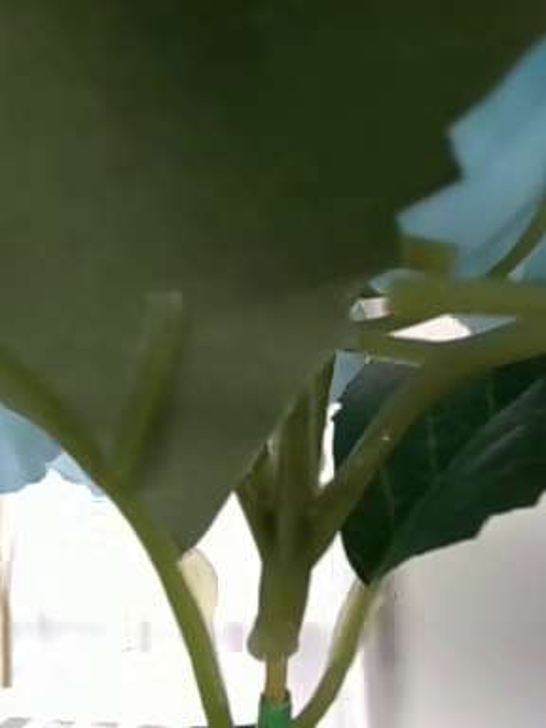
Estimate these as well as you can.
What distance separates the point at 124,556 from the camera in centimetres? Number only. 39.1
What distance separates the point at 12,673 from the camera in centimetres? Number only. 40.3
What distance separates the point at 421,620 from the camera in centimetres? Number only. 36.7
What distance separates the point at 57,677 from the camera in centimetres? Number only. 39.7
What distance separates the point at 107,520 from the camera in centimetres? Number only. 39.4
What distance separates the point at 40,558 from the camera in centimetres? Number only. 40.2
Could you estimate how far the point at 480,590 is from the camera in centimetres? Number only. 36.0
